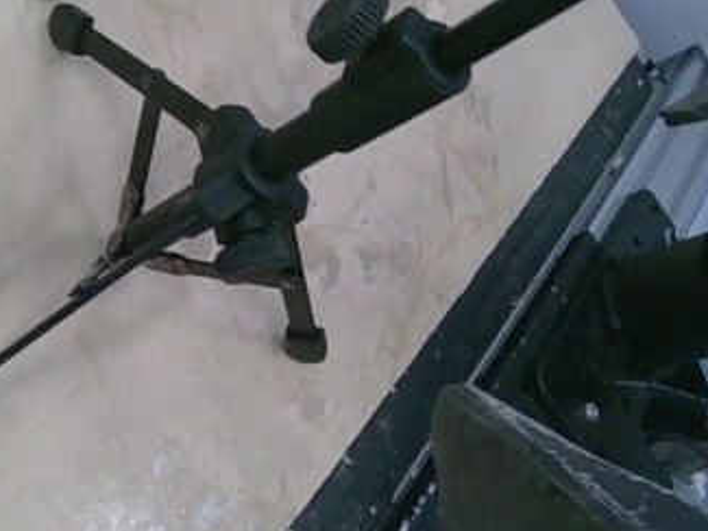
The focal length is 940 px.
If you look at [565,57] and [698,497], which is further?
[565,57]

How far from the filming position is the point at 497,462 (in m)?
0.122

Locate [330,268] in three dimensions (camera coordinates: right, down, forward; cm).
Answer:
(-1.2, 0.1, 41.8)

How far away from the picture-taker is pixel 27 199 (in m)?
0.319

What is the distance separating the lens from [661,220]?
62.1 cm

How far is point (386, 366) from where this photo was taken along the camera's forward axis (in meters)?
0.425

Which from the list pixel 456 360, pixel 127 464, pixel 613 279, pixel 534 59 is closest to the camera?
pixel 127 464

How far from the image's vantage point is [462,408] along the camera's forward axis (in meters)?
0.137

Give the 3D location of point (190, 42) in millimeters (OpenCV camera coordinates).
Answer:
(-71, -96, 399)

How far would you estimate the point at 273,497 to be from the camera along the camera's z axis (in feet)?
1.176

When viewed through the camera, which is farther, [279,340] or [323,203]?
[323,203]

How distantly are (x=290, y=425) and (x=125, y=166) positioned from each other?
0.397ft

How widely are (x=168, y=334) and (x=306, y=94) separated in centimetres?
14.9

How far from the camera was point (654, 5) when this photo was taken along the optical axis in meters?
0.749

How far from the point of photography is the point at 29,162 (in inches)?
12.77

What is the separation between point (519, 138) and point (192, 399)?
11.34 inches

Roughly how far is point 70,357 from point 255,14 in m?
0.198

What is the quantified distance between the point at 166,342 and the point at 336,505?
0.098 meters

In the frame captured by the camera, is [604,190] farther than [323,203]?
Yes

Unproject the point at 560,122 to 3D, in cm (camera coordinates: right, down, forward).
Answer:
(12.2, -8.7, 59.7)

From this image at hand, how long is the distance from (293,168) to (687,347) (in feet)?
1.036

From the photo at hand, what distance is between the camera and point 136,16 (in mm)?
381

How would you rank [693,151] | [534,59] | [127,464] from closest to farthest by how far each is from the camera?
[127,464]
[534,59]
[693,151]
